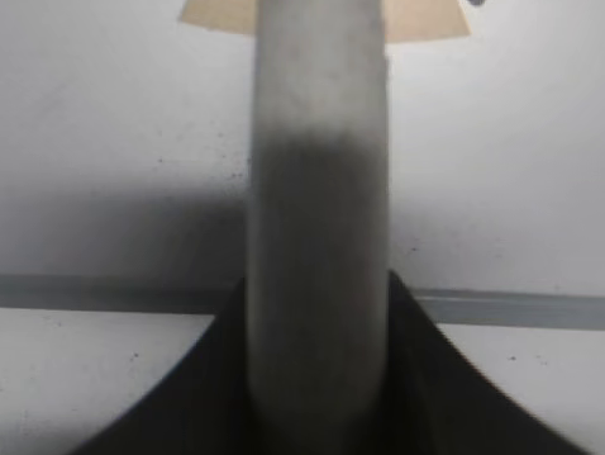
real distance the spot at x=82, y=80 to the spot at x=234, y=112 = 0.034 m
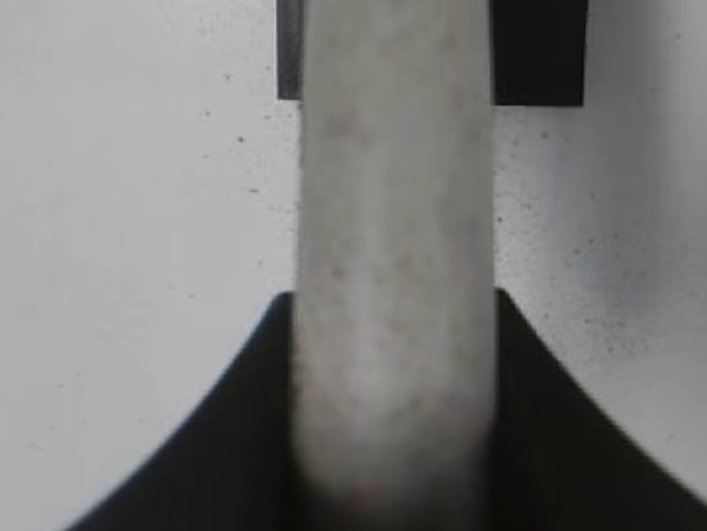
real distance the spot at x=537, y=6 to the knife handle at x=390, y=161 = 0.167 m
